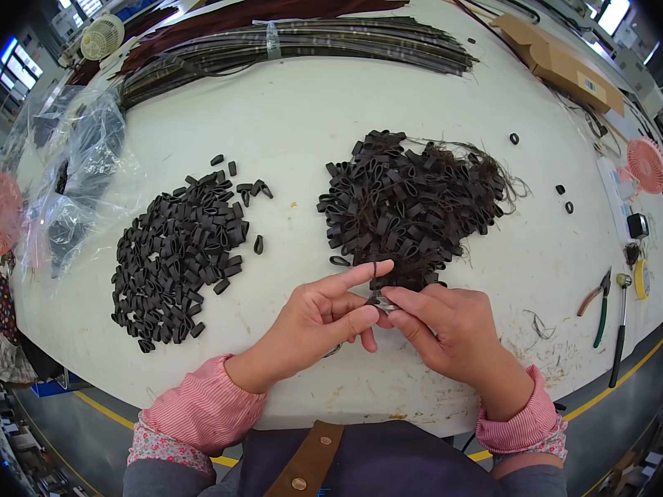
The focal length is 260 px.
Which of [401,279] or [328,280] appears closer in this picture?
[328,280]

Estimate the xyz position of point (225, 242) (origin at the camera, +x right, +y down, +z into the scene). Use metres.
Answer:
(-0.130, -0.008, 0.293)

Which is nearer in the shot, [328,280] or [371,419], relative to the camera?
[328,280]

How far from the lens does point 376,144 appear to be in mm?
318

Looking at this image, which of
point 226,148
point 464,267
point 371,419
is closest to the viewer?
point 371,419

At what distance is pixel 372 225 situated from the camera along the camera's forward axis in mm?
282

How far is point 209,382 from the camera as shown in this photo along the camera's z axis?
0.645 ft

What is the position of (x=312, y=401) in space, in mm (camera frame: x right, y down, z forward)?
(-23, 179, 258)

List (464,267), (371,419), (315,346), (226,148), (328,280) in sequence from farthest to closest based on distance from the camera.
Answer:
(226,148) > (464,267) > (371,419) > (328,280) > (315,346)

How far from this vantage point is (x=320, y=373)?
0.877 ft

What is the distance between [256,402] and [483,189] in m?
0.367

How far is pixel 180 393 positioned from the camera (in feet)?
0.641

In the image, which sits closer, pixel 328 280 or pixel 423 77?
pixel 328 280

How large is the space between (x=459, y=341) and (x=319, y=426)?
0.511ft

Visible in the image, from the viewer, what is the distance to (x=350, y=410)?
254mm

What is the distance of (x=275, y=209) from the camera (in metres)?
0.322

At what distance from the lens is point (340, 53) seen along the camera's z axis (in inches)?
15.33

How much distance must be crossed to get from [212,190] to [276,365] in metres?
0.256

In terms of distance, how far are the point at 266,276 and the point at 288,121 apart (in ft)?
0.794

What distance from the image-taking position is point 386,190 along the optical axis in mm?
293

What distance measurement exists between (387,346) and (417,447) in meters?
0.125

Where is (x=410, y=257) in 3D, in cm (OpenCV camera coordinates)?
(8.5, 0.9, 26.4)

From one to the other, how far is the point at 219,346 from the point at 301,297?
153 mm
